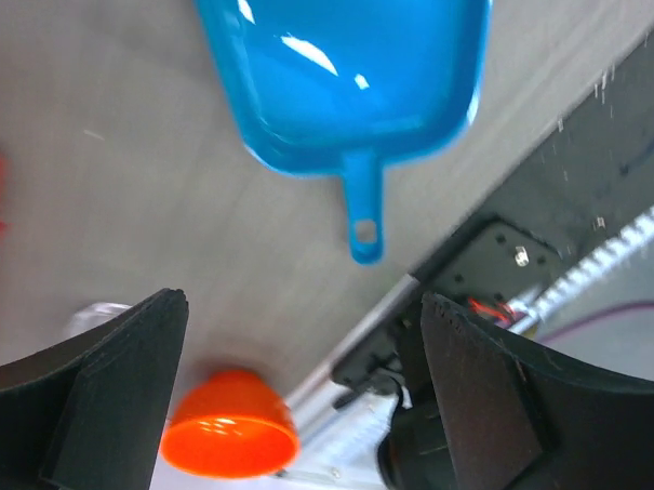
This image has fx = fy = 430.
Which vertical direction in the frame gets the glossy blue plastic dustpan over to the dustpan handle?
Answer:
down
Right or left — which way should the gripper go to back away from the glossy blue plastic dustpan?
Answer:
left
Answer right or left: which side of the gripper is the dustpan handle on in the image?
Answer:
right
